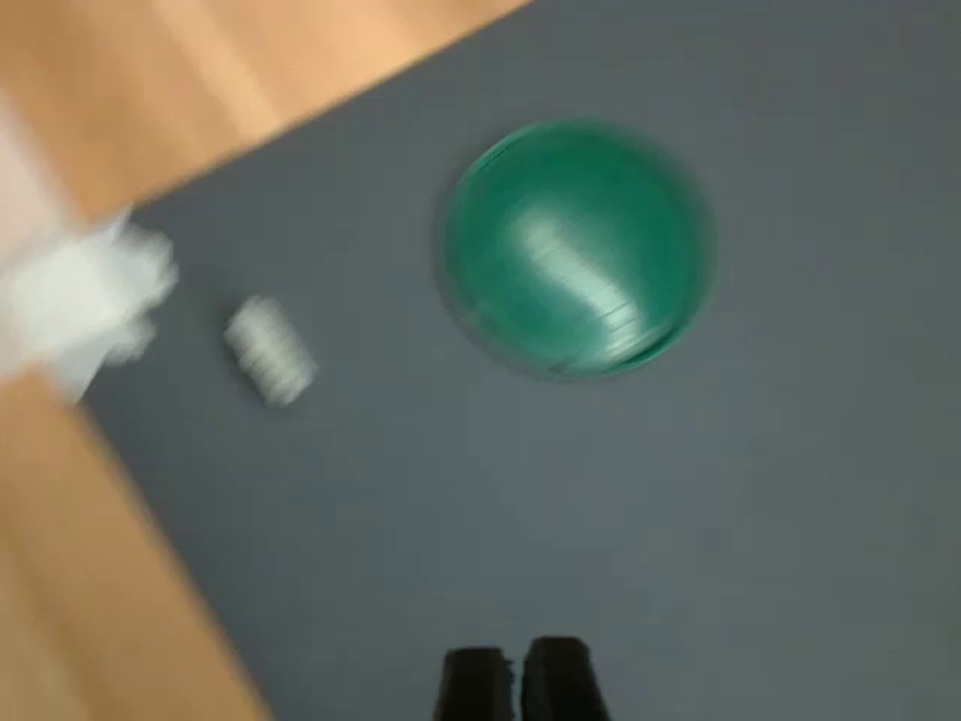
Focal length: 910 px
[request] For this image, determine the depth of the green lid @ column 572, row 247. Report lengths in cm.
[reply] approximately 30.5 cm
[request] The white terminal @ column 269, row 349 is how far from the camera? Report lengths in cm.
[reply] approximately 27.0 cm
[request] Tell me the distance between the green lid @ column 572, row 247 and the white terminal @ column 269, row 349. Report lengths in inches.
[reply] approximately 4.2 in
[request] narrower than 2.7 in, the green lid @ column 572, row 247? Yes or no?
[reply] no
